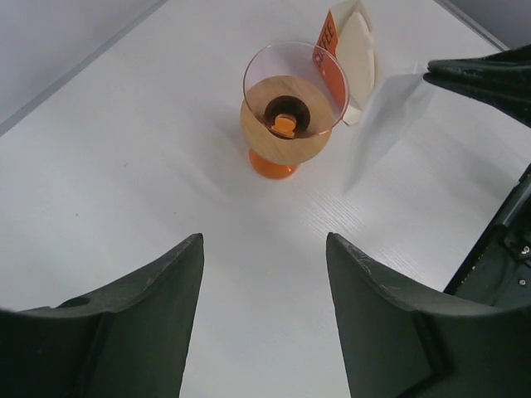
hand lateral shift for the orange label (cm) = right: 9.7
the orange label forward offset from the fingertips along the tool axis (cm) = 42.6
